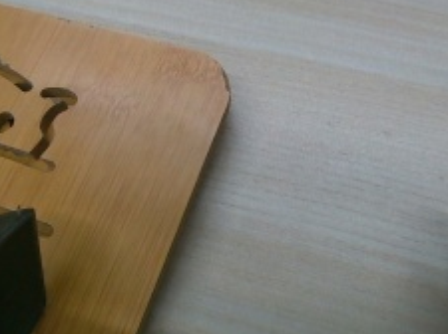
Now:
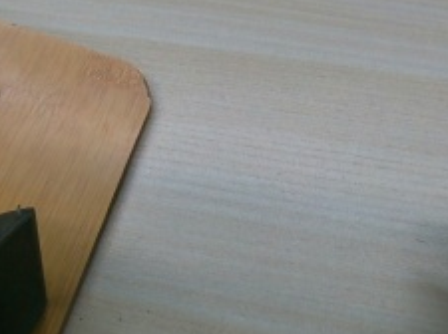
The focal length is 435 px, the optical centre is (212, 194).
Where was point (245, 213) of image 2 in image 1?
[419, 274]
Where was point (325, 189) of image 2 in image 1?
out of view
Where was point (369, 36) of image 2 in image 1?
out of view
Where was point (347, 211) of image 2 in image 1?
out of view
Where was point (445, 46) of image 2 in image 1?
out of view
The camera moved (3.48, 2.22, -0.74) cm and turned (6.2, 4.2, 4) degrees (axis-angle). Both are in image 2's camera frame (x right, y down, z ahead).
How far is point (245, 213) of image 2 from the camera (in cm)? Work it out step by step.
Same point in image 1: (419, 274)
Lens distortion: small
With the camera's turn undone = (419, 274) rotated by (-6.2, -4.2, -4) degrees = (392, 307)
Parallax in x = 392 - 245 = 147 px
Pixels from centre = 392 - 212 = 180 px
Depth = (focal length * move right - pixels from centre * move ahead) / parallax = (435 * 3.48 - 180 * (-0.74)) / 147 = (1513.8 - (-133.2)) / 147 = 1647 / 147 = 11.2 cm
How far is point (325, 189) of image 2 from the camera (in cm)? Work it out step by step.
Same point in image 1: out of view, so can't triangulate
Depth: about 11.3 cm
